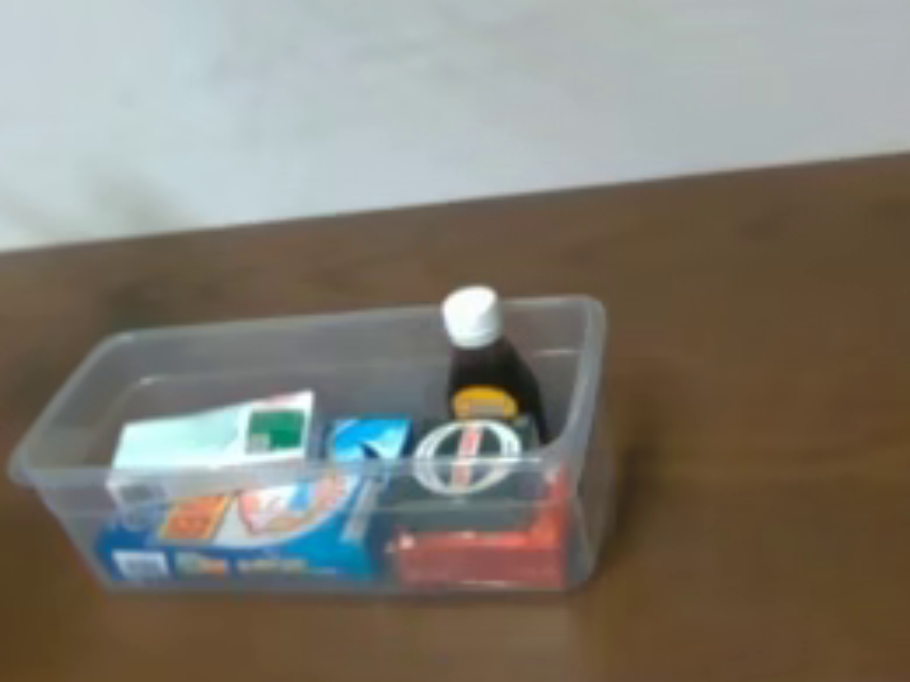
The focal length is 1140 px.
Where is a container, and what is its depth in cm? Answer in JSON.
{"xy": [414, 526], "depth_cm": 56.5}
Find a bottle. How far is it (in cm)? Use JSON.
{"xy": [491, 375], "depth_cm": 60.8}
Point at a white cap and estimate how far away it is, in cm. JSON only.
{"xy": [467, 309], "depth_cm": 59.8}
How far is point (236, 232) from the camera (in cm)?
101.3
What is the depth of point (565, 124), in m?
0.892
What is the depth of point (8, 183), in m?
1.079
